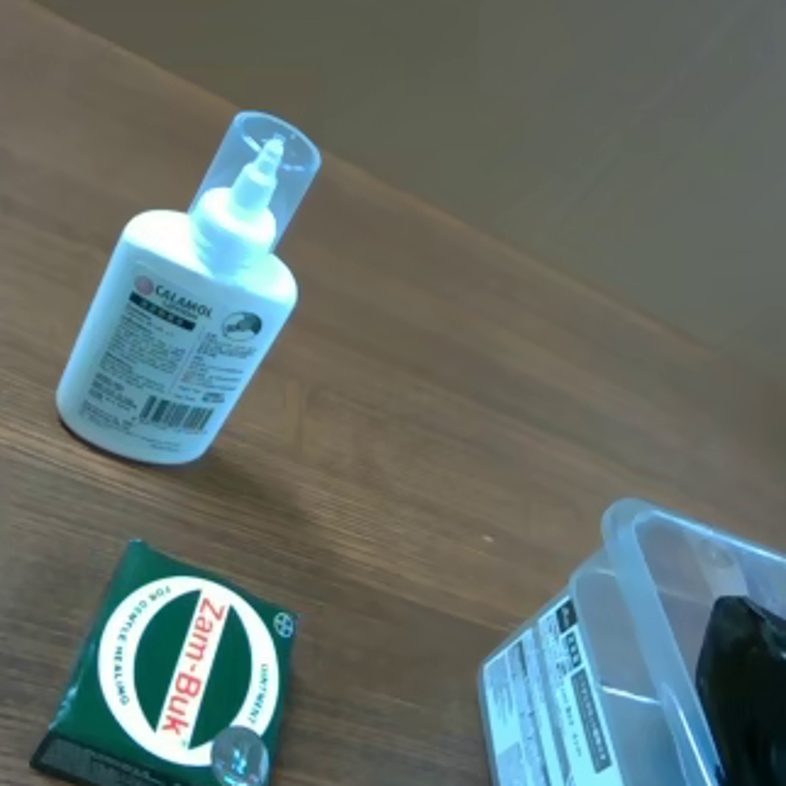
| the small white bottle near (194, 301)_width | 6 centimeters |
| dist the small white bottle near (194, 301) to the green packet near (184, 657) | 11 centimeters |
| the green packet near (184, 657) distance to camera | 23 centimeters |
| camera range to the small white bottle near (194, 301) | 26 centimeters |
